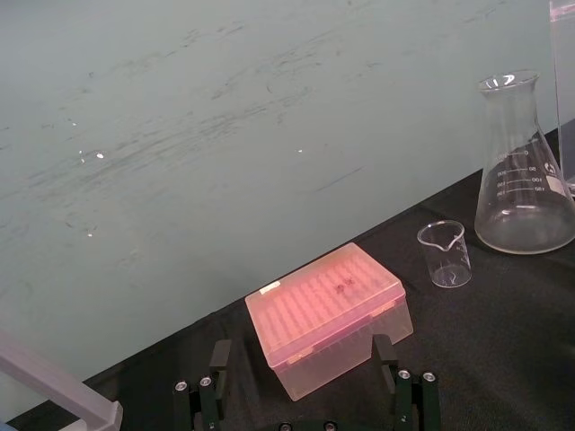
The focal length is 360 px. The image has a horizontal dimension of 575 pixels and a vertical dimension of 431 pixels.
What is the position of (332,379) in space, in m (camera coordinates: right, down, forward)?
(0.033, 0.127, 0.276)

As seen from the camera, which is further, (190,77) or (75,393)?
(190,77)

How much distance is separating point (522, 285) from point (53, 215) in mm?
622

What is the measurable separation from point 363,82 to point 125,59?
0.399 metres

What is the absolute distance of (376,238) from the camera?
435mm

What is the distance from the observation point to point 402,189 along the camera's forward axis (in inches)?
29.13

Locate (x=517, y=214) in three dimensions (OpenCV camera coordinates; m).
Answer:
(0.198, -0.001, 0.308)

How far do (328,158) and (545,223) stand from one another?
0.416m

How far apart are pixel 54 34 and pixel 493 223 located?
0.601 metres

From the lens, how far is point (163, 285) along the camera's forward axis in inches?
25.25

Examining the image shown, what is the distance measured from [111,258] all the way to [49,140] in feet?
0.677

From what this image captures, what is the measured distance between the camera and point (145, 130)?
1.838 ft

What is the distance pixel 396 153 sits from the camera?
2.342ft

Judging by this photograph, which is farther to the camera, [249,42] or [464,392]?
[249,42]

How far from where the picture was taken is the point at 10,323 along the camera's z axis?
1.922ft

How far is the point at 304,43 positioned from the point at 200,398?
58.8cm

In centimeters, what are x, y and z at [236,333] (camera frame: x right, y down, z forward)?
(-5.9, 12.9, 38.9)

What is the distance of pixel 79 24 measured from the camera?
0.498 m

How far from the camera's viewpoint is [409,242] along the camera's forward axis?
0.401m

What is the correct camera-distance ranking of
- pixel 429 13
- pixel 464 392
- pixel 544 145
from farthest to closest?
1. pixel 429 13
2. pixel 544 145
3. pixel 464 392

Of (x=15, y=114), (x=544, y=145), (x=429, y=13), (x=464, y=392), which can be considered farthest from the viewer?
(x=429, y=13)

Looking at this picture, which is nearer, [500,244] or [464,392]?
[464,392]

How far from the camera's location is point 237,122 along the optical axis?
601mm
